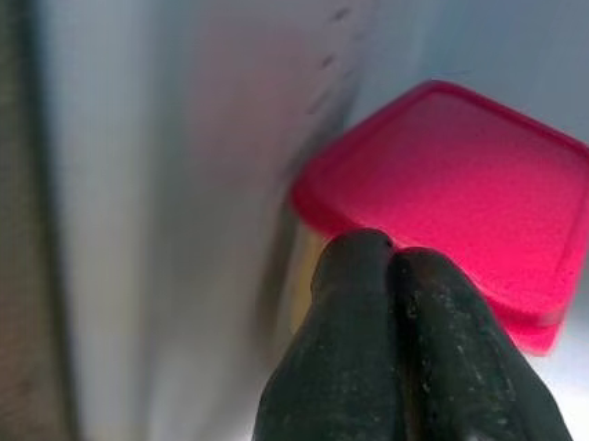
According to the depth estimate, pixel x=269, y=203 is 13.2 cm from the camera.
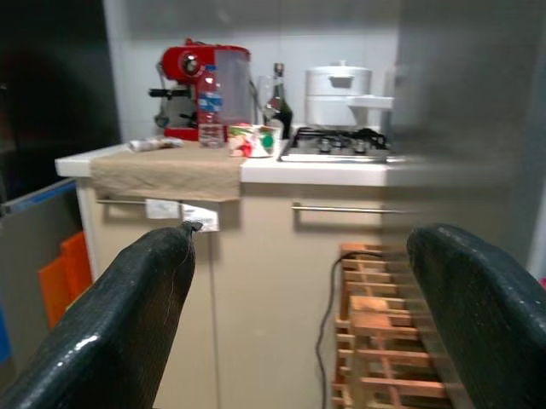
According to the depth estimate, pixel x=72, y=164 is 71.5 cm from the camera.
